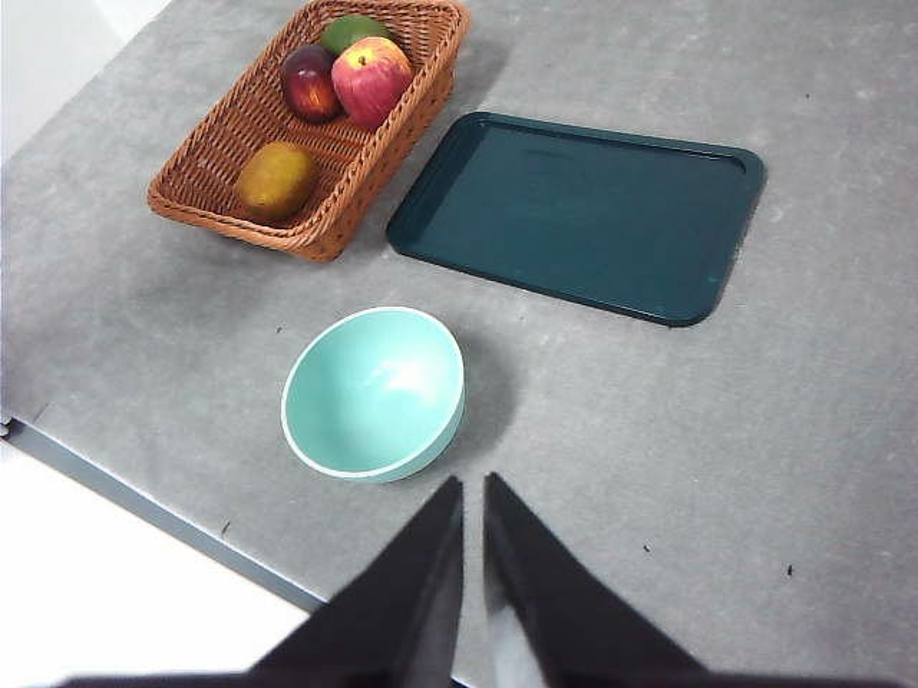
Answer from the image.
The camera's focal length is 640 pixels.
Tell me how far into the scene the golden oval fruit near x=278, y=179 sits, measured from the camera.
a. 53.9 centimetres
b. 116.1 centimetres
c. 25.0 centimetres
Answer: a.
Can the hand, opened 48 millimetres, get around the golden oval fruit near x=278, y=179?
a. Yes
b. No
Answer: b.
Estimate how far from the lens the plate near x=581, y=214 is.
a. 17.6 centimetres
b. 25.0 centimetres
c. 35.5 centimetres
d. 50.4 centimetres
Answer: d.
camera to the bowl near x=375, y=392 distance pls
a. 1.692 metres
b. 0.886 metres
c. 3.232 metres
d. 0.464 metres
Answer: d.
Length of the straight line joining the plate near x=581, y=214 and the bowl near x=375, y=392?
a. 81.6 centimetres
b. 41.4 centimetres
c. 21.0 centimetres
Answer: c.
